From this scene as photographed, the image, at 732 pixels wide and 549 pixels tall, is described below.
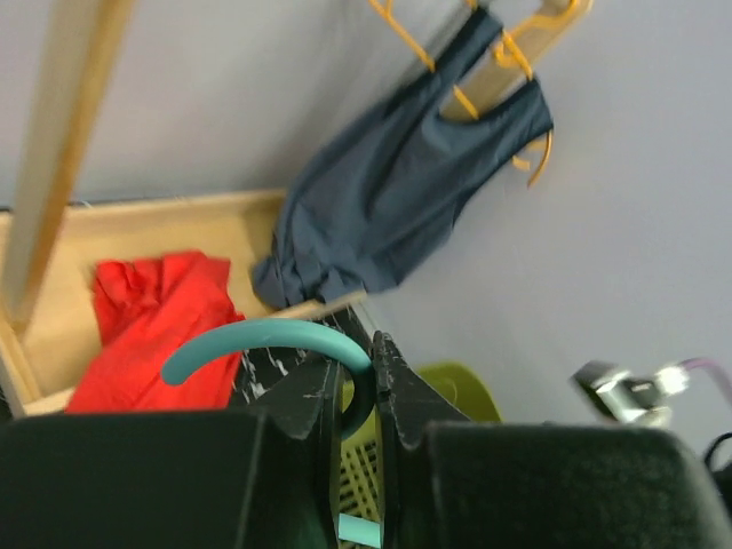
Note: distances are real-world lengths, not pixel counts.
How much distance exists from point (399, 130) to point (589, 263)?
34.4 centimetres

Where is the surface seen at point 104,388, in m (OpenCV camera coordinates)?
(-0.277, 0.116, 0.465)

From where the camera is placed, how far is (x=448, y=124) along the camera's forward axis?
59.7 centimetres

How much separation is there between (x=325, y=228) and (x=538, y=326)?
0.385 meters

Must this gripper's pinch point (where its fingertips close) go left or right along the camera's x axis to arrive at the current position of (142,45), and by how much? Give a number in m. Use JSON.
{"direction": "left", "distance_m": 0.238}

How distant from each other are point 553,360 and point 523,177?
0.985ft

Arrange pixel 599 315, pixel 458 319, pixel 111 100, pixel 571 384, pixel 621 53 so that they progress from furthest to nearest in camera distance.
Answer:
pixel 458 319
pixel 571 384
pixel 599 315
pixel 621 53
pixel 111 100

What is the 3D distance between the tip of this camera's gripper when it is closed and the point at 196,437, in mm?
114

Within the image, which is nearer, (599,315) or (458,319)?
(599,315)

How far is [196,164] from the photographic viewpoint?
0.697 m

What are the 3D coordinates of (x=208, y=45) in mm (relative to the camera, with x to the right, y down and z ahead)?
(-185, -272, 515)

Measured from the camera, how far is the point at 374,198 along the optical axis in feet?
2.296

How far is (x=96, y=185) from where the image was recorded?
2.031ft

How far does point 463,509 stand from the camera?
0.036m

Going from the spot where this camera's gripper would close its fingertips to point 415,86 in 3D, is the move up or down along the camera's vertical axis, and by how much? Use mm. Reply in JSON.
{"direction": "up", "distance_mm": 272}

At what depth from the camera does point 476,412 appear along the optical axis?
2.287ft

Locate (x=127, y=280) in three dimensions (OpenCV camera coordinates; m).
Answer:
(-0.311, 0.003, 0.574)

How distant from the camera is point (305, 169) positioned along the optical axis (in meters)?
0.689

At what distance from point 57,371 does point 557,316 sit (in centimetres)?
68.6

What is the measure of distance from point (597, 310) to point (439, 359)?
304mm

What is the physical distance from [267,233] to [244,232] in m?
0.047

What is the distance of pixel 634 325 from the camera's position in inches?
25.30

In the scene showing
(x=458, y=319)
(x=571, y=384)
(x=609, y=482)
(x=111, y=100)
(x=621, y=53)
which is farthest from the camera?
(x=458, y=319)

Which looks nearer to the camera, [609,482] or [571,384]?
[609,482]

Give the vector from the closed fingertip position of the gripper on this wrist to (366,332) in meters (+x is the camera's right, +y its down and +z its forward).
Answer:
(0.000, 0.083, 0.701)

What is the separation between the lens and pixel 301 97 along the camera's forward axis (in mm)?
692

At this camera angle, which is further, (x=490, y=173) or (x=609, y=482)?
(x=490, y=173)
